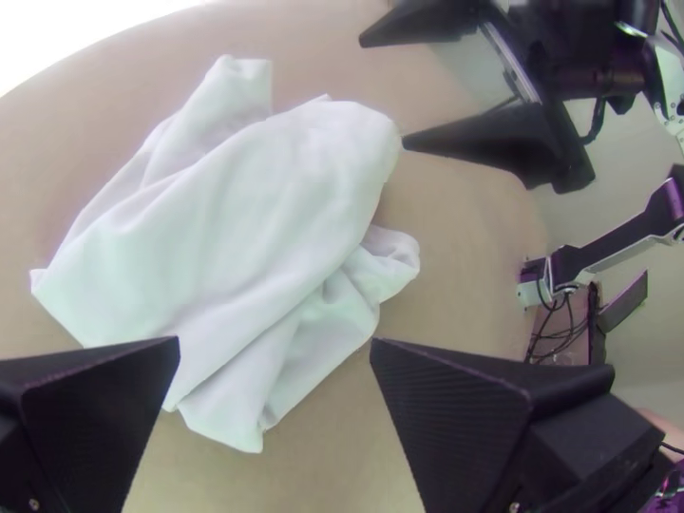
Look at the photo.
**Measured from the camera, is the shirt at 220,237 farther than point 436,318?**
No.

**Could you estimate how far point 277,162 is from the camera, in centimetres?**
23.5 centimetres.

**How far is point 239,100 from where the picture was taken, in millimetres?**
234 millimetres.

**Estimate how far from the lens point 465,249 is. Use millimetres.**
457 millimetres.

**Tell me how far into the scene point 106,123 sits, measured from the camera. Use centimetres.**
20.8 centimetres.

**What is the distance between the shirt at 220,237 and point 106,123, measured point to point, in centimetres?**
15.4 centimetres.

